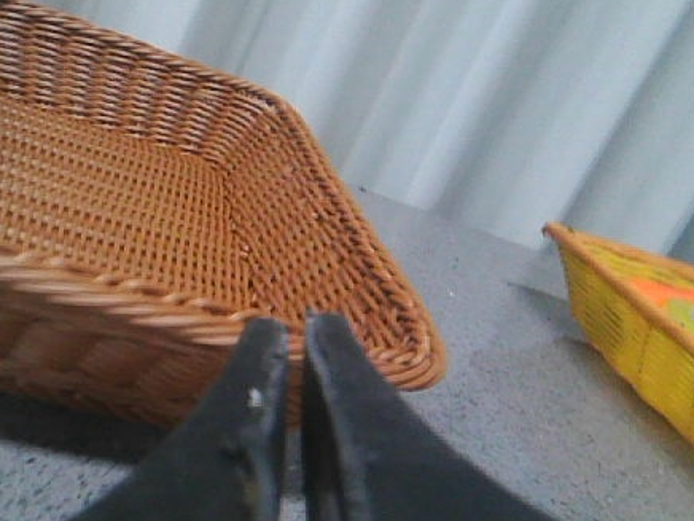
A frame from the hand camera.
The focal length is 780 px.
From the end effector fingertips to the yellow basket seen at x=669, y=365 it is 40.7 centimetres.
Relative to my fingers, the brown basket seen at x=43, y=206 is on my left.
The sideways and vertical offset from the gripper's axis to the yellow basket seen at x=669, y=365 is 22.0 centimetres to the right and 18.4 centimetres down.
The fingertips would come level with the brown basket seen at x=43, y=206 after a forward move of 24.8 centimetres.
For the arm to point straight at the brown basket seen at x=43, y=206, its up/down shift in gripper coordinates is 6.7 centimetres down.
